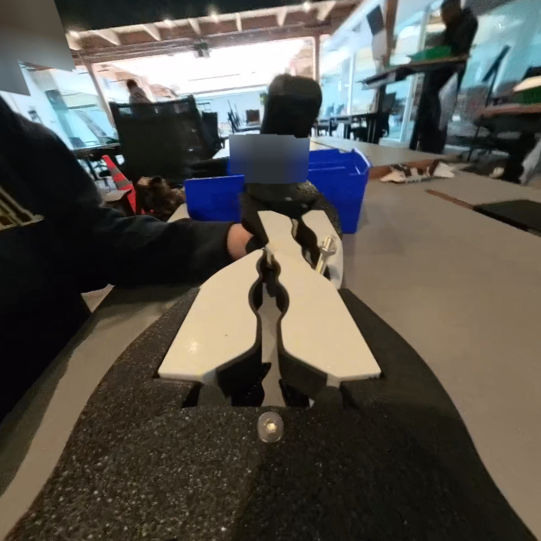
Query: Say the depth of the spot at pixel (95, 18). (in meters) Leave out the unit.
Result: 3.59
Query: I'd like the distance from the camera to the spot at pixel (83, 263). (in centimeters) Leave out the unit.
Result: 28
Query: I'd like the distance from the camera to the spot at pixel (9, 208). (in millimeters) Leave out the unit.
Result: 203
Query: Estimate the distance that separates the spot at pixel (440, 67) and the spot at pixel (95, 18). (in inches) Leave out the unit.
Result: 199
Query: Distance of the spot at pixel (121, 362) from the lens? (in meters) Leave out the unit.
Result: 0.07
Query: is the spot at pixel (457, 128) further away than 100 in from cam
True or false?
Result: True.
